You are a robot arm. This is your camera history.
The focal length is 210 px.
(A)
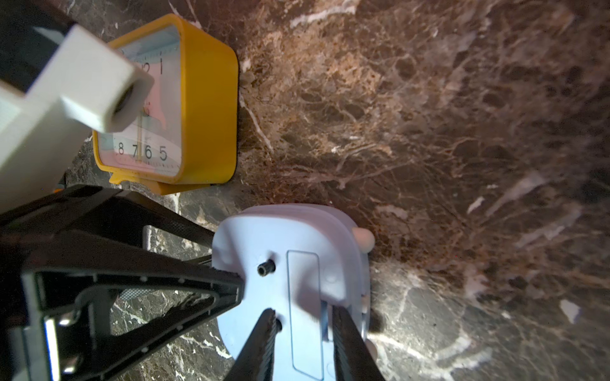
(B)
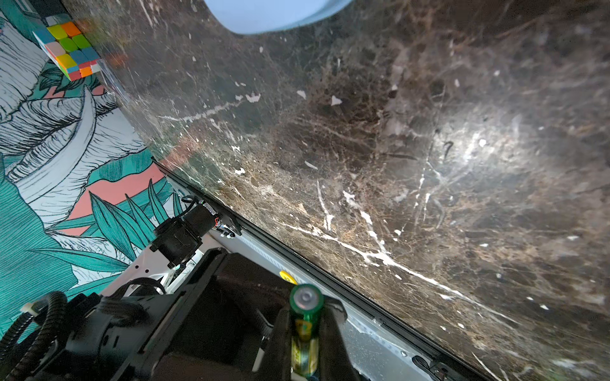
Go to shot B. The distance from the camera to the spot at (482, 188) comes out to 4.7 inches.
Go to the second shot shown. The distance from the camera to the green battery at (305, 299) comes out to 3.4 inches.
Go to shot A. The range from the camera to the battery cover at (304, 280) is 3.9 inches.
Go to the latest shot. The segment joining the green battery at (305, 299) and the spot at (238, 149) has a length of 8.8 inches.
